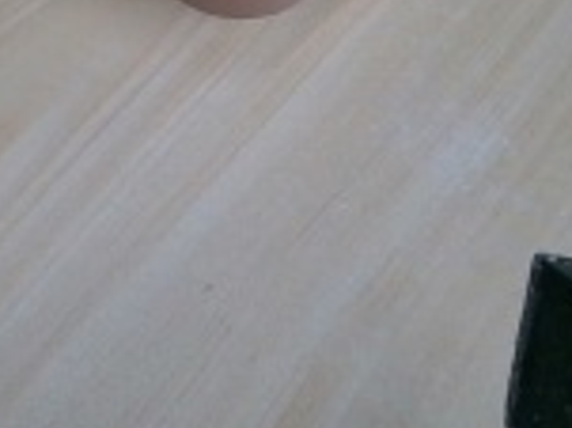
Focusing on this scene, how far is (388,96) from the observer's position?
22.0cm

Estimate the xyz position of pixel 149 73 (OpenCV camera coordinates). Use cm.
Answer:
(-3.7, -3.7, 21.8)

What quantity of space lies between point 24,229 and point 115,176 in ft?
0.085

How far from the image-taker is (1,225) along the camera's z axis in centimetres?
18.5

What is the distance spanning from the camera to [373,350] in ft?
0.581

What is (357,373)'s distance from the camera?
174 mm

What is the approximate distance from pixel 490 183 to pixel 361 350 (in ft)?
0.183

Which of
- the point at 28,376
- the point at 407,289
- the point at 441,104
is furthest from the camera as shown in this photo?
the point at 441,104

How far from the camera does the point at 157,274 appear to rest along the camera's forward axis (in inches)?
7.17

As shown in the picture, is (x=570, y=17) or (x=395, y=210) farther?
(x=570, y=17)

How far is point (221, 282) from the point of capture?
183 mm

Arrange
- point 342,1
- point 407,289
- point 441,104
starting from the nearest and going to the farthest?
point 407,289 → point 441,104 → point 342,1

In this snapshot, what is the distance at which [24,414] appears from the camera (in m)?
0.159

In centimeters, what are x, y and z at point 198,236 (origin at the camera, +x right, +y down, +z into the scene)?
(-2.0, 0.5, 18.9)

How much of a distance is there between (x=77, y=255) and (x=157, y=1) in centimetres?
8.8

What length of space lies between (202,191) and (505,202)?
0.070m

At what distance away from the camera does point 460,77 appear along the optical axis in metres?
0.225

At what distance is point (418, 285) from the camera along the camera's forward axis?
0.615ft

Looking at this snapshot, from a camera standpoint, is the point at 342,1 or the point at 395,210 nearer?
the point at 395,210

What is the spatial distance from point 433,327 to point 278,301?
3.3 centimetres

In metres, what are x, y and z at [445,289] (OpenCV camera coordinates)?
(0.033, 0.017, 0.188)

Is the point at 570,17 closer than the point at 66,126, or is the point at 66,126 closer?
the point at 66,126
